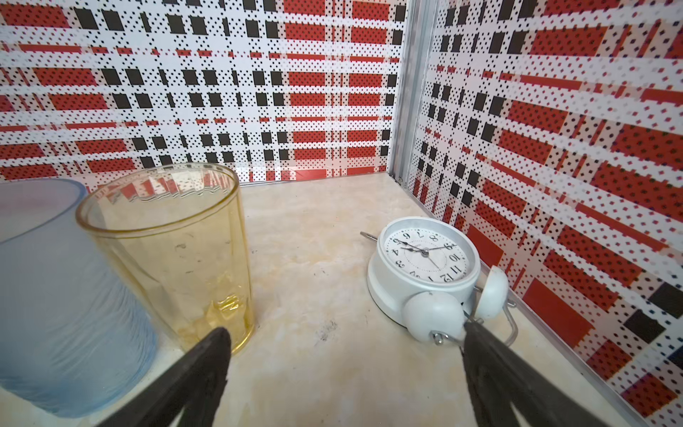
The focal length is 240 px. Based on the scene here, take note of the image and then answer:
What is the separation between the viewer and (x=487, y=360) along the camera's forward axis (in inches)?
3.15

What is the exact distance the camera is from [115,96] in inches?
15.44

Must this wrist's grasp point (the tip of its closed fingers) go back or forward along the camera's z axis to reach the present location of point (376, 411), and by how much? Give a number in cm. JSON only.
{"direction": "forward", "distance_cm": 8.7}

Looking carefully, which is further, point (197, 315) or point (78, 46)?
point (78, 46)

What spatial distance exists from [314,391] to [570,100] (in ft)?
1.184

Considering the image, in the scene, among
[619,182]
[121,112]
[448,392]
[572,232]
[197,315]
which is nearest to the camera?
[197,315]

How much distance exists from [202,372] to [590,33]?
0.383 meters

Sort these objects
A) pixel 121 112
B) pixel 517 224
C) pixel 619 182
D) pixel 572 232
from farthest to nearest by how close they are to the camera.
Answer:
1. pixel 121 112
2. pixel 517 224
3. pixel 572 232
4. pixel 619 182

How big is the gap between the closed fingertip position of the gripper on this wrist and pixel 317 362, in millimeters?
137

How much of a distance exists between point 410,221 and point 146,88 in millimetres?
470

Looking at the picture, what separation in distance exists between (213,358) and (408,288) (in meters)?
0.173

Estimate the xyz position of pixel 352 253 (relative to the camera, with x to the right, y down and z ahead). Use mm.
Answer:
(13, 54, 325)

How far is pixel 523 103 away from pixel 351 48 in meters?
0.299

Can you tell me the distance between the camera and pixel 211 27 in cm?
38.2

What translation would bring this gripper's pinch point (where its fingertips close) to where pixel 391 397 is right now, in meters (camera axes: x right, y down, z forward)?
(0.037, 0.088, 0.094)

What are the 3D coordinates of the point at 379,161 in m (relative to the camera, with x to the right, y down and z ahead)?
(0.085, -0.109, 0.567)

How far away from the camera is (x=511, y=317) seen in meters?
0.247

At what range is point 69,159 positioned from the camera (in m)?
0.417

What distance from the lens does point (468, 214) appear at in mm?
401

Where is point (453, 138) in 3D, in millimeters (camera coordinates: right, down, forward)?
(191, -117, 416)

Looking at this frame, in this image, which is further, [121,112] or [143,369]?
[121,112]

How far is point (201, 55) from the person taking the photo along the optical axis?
0.396 meters

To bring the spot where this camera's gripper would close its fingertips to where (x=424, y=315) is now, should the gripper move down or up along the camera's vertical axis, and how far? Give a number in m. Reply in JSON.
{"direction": "down", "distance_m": 0.031}

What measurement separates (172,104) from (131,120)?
0.073 meters

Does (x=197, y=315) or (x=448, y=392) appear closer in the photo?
(x=197, y=315)

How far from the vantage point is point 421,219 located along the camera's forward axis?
0.288 m

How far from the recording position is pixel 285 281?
279 millimetres
